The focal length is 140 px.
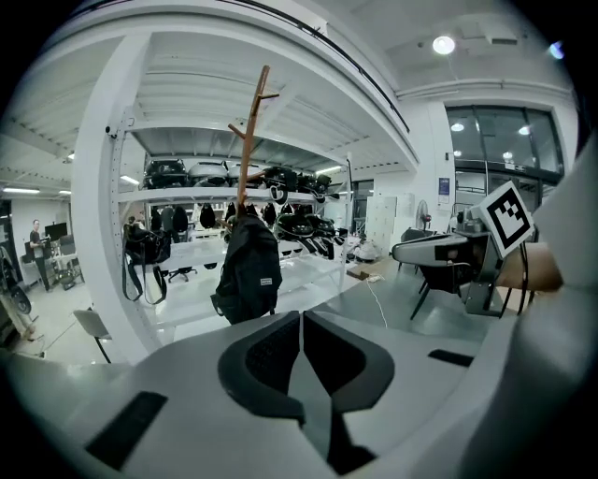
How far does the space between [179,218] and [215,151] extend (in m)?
0.72

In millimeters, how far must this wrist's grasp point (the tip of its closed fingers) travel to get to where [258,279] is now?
501

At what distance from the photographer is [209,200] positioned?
1.23 metres

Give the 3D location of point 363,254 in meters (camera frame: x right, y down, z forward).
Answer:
(1.876, 0.437, 3.900)

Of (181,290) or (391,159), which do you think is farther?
(391,159)

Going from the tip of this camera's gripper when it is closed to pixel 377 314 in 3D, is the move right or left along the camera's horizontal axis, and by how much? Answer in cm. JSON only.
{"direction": "right", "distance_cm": 83.0}

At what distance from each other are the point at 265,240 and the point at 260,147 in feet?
3.28

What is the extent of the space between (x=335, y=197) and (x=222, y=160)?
4.079ft

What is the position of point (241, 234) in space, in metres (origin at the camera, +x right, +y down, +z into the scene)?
(-0.217, -0.018, 0.503)

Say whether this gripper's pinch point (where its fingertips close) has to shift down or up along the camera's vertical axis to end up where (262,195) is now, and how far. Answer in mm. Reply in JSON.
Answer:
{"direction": "up", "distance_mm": 362}

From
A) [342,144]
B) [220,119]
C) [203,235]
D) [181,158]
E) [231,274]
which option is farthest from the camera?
[203,235]

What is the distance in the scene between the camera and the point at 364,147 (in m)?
2.75

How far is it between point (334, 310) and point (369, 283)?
93.2 centimetres

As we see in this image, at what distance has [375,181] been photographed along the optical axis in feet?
13.69

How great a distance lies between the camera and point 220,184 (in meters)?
0.87

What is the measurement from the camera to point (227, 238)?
1.14m

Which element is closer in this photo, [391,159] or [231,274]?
[231,274]

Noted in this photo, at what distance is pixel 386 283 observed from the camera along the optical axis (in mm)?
1972

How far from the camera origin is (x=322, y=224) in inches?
60.33

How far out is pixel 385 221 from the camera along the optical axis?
377.6cm

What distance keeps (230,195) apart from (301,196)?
0.57 metres

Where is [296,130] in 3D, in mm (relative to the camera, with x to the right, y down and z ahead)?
(-60, -2150, 2389)

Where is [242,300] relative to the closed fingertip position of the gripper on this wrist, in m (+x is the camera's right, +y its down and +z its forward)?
(-0.228, 0.184, 0.386)

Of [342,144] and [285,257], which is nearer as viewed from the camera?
[285,257]

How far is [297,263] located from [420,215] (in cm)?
307.7

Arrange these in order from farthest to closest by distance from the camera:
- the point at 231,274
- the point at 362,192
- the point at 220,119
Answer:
the point at 362,192 > the point at 220,119 > the point at 231,274

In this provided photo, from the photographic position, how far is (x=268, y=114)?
1.70 metres
